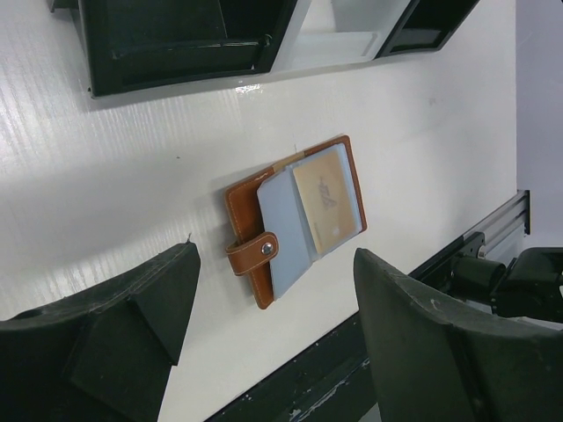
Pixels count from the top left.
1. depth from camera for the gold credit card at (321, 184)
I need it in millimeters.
316 millimeters
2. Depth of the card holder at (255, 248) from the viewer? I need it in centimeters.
24.0 centimeters
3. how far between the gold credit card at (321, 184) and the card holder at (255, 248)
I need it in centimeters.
10.6 centimeters
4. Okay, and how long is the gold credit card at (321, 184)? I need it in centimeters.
8.6 centimeters
